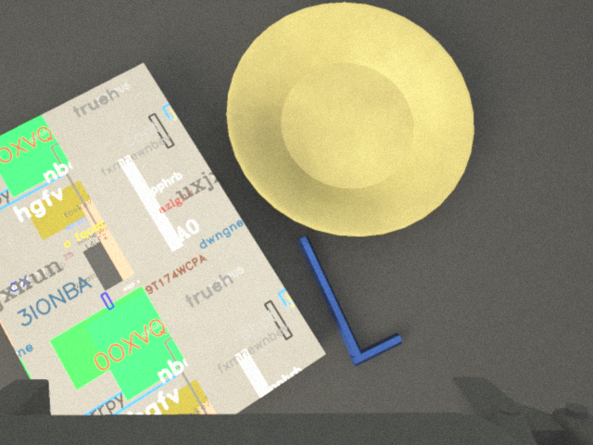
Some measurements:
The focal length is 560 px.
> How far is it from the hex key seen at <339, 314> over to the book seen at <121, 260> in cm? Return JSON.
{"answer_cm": 13.1}
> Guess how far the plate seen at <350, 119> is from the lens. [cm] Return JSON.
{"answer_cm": 36.8}
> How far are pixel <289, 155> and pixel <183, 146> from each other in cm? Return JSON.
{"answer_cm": 6.7}
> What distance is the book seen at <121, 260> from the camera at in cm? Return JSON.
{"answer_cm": 31.7}
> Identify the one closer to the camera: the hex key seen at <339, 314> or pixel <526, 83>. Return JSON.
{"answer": "hex key seen at <339, 314>"}
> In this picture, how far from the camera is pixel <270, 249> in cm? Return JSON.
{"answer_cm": 34.8}
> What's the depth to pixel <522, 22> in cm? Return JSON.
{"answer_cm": 39.9}
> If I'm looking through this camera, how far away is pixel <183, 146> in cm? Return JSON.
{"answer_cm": 33.5}
